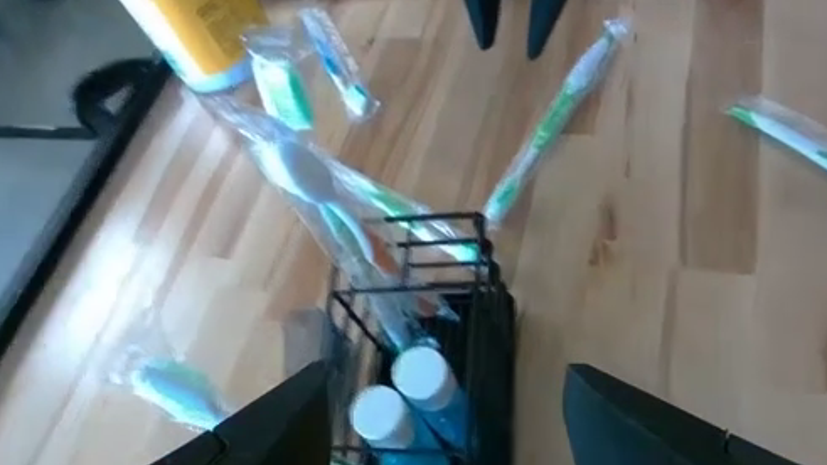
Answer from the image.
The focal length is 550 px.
To center the caddy at (420, 433) on the gripper's axis, what sideways and vertical motion is required? Left by 1 mm, down by 76 mm
Report the depth value at the caddy at (420, 433). About 231 mm
